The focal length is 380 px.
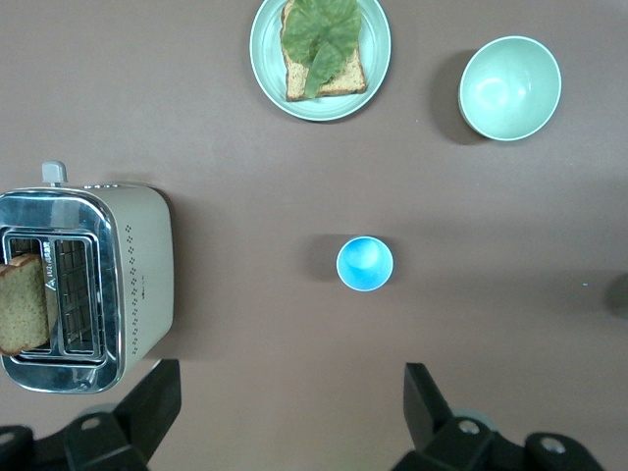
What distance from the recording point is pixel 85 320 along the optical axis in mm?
473

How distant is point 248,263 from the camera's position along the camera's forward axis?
2.010 feet

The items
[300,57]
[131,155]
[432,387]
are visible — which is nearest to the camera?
[432,387]

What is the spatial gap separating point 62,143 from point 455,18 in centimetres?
62.1

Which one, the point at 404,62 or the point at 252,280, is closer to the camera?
the point at 404,62

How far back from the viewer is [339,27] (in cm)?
52.2

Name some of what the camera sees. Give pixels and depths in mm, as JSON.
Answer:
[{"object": "toaster-end blue cup", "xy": [366, 263], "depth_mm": 596}]

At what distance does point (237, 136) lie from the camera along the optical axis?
0.579 metres

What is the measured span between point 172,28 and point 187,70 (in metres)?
0.061

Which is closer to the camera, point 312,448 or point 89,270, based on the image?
point 89,270

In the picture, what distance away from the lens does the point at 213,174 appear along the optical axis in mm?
589

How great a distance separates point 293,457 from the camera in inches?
26.46

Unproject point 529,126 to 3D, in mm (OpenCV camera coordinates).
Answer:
(298, -160, 530)

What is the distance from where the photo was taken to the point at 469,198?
0.587m

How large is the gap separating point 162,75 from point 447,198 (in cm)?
47.2

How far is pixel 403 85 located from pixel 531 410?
1.905 ft

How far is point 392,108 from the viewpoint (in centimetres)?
56.7

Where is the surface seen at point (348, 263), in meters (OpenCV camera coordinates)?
(0.050, 0.037, 0.599)
